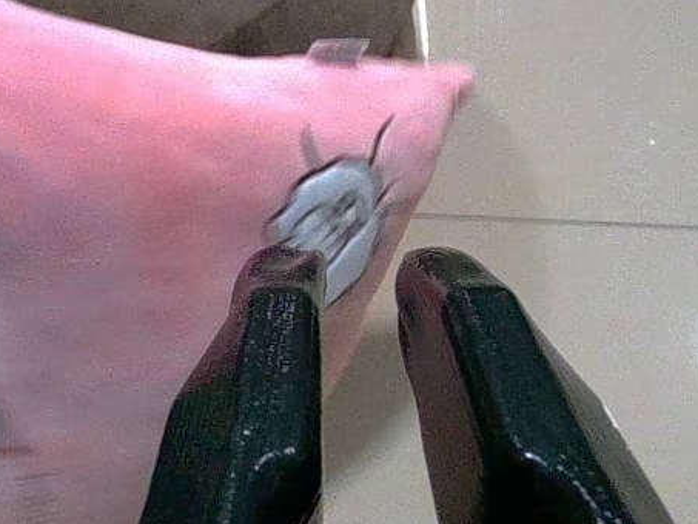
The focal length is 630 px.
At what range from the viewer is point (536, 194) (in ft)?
2.383

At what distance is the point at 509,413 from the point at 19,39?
264mm

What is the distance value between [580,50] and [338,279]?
2.194ft

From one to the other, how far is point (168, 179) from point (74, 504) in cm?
22.0

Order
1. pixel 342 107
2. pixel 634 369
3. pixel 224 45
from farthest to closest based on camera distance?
pixel 634 369
pixel 224 45
pixel 342 107

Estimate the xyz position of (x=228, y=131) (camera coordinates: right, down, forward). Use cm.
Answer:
(-5.6, -6.0, 28.4)

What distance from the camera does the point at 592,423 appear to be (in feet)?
0.210

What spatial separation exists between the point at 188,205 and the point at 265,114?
2.26 inches

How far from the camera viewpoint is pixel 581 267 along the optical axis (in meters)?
0.659

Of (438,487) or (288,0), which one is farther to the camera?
(288,0)

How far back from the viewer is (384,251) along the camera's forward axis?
388 mm

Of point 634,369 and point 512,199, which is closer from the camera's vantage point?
point 634,369

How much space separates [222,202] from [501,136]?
573 millimetres

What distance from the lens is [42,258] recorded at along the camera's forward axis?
27.3 cm

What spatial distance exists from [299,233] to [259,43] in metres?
0.213

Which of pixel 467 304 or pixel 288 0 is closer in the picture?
pixel 467 304

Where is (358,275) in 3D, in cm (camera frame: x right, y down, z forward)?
(0.5, 0.7, 37.8)

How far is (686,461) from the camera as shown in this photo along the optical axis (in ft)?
1.747

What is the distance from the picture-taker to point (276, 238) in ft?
1.050

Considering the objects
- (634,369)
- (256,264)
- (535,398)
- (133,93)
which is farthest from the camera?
(634,369)

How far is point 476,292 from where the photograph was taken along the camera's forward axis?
77 millimetres

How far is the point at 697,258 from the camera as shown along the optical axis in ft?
2.116

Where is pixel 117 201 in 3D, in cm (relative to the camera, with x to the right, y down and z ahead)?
(-10.3, -2.7, 26.9)
